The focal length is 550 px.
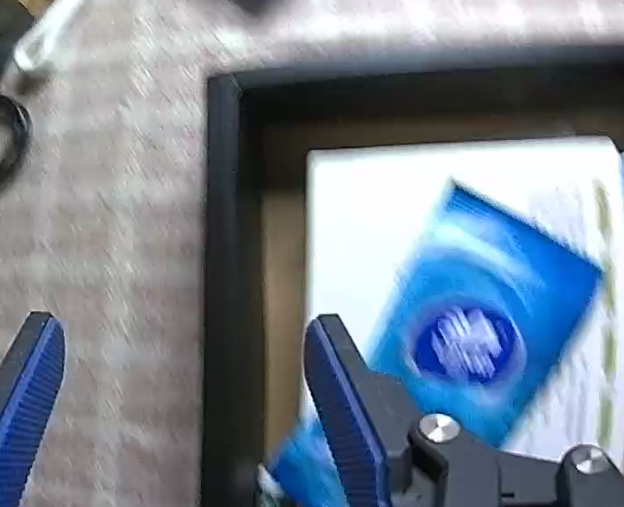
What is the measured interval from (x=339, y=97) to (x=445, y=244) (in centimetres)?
7.9

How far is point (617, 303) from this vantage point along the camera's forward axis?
6.99 inches

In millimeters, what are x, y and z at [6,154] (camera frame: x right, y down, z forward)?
(-168, -53, 267)

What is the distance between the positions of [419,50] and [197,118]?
0.382 feet

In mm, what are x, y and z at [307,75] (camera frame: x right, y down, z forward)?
(0, -69, 209)

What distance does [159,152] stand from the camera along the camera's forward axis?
0.26m

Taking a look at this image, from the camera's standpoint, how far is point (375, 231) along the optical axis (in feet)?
0.64

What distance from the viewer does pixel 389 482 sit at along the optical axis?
7.8 centimetres

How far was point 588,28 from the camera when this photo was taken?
244 millimetres

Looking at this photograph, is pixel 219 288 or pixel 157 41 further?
pixel 157 41

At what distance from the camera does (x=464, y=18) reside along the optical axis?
0.828 feet

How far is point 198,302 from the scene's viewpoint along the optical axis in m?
0.25

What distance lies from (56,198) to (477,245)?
0.682ft

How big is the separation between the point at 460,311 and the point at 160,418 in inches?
5.68

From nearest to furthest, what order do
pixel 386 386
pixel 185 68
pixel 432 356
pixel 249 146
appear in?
1. pixel 386 386
2. pixel 432 356
3. pixel 249 146
4. pixel 185 68

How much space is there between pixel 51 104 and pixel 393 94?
18.7 cm

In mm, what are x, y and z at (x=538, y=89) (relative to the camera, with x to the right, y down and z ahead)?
(102, -66, 218)

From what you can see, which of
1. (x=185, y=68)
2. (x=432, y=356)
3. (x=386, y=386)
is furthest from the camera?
(x=185, y=68)

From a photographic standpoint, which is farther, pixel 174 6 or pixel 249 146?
pixel 174 6

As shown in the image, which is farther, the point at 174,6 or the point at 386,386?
the point at 174,6

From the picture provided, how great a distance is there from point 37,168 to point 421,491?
0.27 metres

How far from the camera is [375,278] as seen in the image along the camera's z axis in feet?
0.63

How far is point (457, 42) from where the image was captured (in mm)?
251
